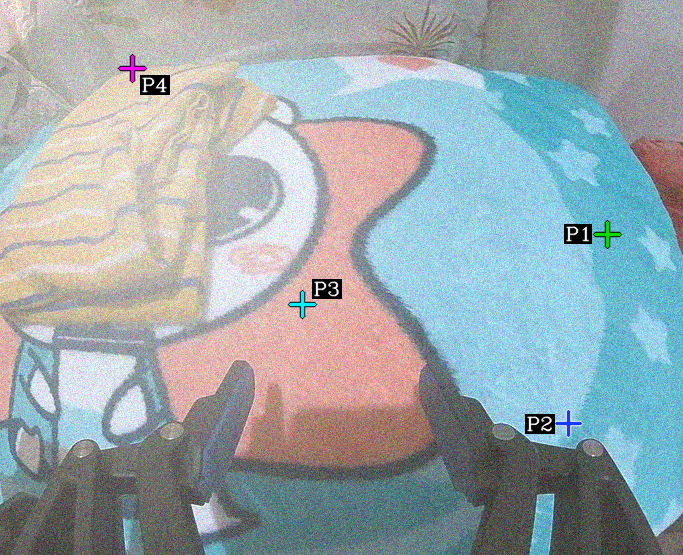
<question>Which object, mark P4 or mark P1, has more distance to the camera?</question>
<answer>mark P4</answer>
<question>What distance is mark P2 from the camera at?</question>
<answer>approx. 0.127 metres</answer>
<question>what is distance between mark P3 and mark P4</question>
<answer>approx. 0.391 metres</answer>
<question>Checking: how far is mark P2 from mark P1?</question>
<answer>approx. 0.147 metres</answer>
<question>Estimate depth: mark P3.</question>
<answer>approx. 0.170 metres</answer>
